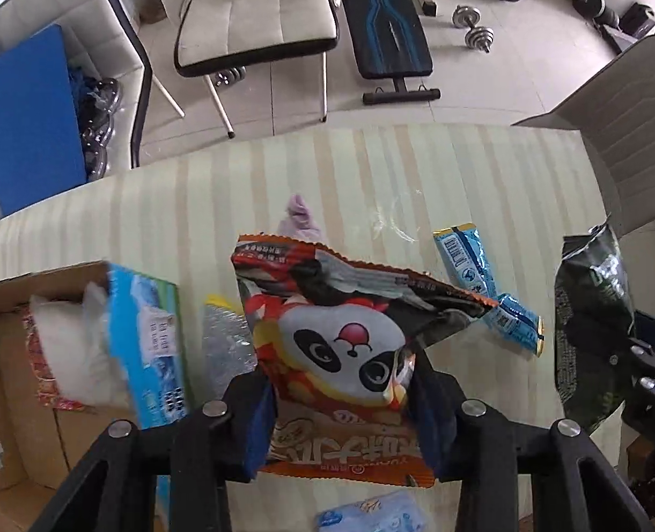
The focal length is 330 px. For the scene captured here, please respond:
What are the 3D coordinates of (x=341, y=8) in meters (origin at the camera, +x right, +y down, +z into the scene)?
(0.043, -1.053, 1.038)

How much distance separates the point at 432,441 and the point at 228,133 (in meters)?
1.157

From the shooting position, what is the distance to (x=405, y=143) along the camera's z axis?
304 mm

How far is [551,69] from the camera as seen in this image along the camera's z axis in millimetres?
1133

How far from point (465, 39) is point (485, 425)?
1.580m

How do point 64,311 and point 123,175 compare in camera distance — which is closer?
point 64,311

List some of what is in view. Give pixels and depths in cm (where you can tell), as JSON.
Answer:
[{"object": "blue wrapper", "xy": [484, 286]}, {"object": "blue-green pack", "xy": [146, 340], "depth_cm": 20.6}, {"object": "orange panda snack bag", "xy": [339, 340], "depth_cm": 9.2}, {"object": "striped table", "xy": [393, 174], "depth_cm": 29.9}, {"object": "small blue tissue pack", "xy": [372, 527], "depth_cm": 22.9}]

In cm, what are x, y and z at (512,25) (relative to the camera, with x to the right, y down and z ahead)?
(95.4, -126.6, 117.0)

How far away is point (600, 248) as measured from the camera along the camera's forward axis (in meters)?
0.147

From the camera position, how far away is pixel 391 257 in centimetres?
28.9

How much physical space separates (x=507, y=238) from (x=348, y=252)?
16.1 cm

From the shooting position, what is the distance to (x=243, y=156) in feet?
0.984

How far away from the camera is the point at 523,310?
0.891 ft

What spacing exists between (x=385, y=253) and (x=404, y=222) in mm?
34

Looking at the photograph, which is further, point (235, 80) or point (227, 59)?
point (235, 80)

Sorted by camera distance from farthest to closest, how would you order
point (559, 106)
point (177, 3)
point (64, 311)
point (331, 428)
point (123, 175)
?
point (177, 3)
point (559, 106)
point (123, 175)
point (64, 311)
point (331, 428)

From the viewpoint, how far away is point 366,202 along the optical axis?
295 millimetres

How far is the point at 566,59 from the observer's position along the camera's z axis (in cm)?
115.5
